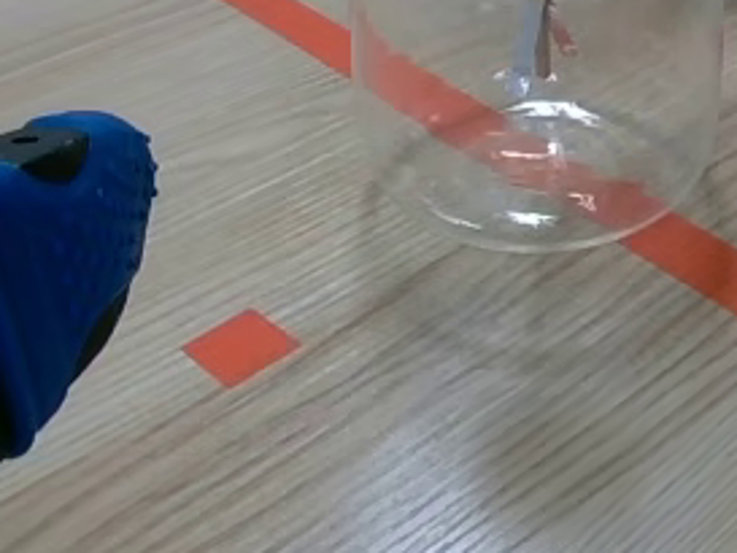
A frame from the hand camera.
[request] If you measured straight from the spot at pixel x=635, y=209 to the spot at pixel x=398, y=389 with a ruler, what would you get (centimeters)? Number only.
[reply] 7.2
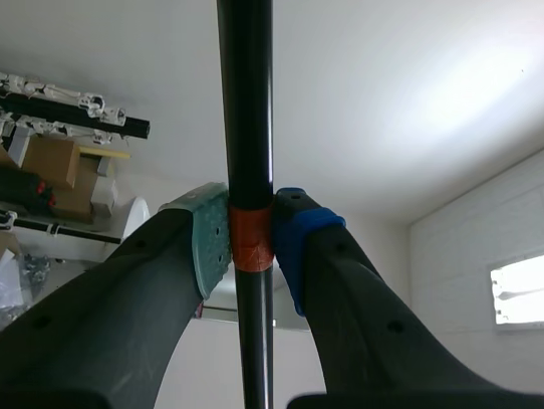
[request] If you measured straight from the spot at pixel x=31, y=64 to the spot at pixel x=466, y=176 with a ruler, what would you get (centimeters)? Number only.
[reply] 219.2
